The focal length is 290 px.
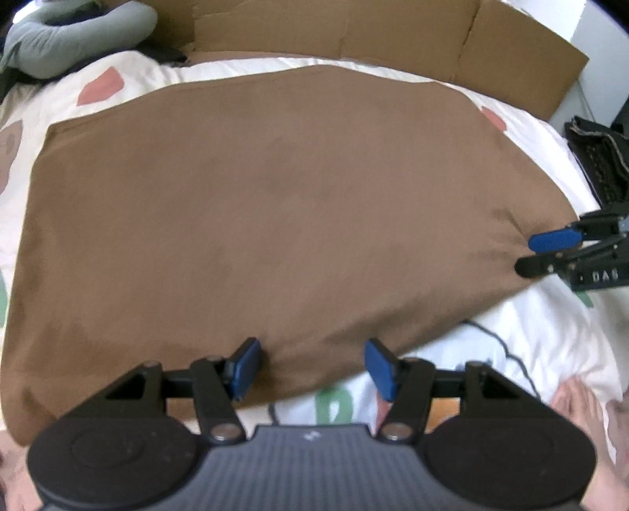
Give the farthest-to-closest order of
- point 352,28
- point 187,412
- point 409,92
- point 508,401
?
point 352,28
point 409,92
point 187,412
point 508,401

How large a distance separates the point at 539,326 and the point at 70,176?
431 millimetres

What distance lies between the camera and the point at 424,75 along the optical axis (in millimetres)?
403

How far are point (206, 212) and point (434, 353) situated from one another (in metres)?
0.18

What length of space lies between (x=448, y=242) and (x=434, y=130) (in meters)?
0.15

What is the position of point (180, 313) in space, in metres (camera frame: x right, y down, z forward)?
(-0.080, 0.022, 0.164)

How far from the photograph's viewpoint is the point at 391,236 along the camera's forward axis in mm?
198

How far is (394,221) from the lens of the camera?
0.670 feet

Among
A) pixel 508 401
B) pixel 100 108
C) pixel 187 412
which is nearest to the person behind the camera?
pixel 508 401

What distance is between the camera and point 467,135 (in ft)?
0.89

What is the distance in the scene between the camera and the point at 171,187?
7.86 inches

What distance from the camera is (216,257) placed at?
0.591 ft

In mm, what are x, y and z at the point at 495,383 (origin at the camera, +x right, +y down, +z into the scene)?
(60, 35, 78)

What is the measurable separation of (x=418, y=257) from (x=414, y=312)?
0.04m

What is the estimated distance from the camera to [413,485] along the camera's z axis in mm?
41

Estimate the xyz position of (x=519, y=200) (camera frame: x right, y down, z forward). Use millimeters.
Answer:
(209, -77, 234)

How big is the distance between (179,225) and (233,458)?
17.4 cm

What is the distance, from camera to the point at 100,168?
0.655 feet

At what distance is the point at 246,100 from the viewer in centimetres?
26.1

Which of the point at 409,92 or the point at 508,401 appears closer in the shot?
the point at 508,401

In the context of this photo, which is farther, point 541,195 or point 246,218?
point 541,195

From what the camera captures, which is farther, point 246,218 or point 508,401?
point 246,218

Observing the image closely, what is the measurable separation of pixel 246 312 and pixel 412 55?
50.2cm
